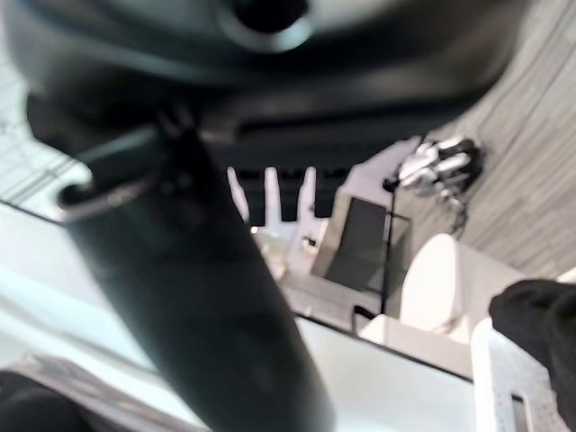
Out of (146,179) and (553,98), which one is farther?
(553,98)

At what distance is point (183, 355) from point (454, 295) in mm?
820

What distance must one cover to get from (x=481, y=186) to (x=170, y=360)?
5.507ft

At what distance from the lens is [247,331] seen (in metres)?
0.071

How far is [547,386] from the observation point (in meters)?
0.333

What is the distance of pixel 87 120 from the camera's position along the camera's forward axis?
0.054 m

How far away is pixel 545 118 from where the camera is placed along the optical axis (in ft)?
3.607

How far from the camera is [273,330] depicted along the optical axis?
0.076 m

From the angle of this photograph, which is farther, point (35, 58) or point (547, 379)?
point (547, 379)

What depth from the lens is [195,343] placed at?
0.069m

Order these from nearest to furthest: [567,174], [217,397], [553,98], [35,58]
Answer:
[35,58] < [217,397] < [567,174] < [553,98]

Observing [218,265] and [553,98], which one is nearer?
[218,265]

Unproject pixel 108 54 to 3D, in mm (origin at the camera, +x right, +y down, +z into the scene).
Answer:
(-33, -32, 49)

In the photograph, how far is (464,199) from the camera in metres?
1.470

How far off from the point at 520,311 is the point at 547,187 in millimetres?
1015

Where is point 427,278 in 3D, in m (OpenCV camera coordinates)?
(0.465, 0.171, 0.884)

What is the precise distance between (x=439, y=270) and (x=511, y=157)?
0.842 m

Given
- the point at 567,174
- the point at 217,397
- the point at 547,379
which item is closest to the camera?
the point at 217,397

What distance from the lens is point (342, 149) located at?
3.13 inches

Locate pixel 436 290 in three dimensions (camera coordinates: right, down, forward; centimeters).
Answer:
(45.3, 19.2, 80.9)

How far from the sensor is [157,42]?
0.049m

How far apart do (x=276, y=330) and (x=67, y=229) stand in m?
0.056

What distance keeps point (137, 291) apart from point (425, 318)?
0.887 meters
